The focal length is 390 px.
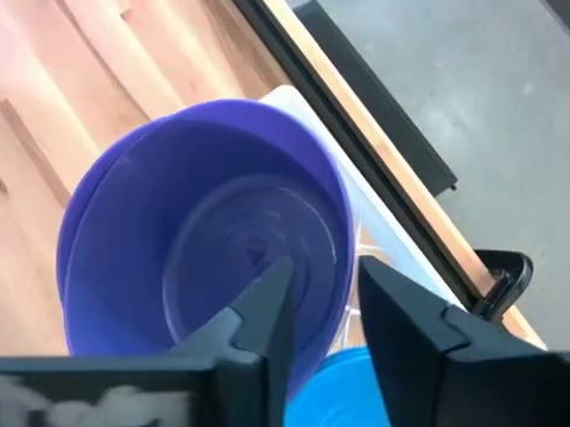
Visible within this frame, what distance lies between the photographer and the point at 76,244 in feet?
0.521

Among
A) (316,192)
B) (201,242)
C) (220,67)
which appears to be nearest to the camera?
(316,192)

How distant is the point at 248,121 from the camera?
0.536ft

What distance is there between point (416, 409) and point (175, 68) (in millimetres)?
371

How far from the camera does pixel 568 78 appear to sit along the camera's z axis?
4.052 ft

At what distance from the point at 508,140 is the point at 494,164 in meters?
0.094

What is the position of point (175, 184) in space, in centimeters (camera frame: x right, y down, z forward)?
(-5.2, -1.4, 18.5)

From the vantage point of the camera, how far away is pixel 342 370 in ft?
0.485

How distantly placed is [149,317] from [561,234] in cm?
136.7

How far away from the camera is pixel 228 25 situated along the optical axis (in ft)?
1.231

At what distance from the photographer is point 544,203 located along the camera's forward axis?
118.9 centimetres

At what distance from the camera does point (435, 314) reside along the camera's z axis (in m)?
0.071

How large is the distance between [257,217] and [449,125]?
119.2 cm

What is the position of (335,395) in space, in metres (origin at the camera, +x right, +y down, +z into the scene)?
(0.020, 0.071, 0.149)

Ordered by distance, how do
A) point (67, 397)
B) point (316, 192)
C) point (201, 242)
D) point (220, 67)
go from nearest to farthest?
point (67, 397) < point (316, 192) < point (201, 242) < point (220, 67)

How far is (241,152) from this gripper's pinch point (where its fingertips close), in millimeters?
92

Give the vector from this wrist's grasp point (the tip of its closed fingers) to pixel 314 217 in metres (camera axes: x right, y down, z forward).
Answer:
(-0.001, -0.016, 0.074)

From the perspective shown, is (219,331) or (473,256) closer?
(219,331)

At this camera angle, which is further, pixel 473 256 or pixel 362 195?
pixel 473 256

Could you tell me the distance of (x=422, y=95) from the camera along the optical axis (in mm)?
1230

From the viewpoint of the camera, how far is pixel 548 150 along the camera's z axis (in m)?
1.208

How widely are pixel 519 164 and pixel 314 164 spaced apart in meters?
1.284

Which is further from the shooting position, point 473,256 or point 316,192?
point 473,256

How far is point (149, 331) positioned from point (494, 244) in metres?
1.228

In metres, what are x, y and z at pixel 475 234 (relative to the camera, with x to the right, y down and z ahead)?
(0.592, 0.064, 1.179)

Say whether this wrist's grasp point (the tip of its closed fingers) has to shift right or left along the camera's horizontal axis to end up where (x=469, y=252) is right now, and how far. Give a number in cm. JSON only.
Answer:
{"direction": "right", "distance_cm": 15.0}

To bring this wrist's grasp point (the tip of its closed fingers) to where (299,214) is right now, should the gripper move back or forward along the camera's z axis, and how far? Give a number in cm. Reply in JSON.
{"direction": "forward", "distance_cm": 7.8}
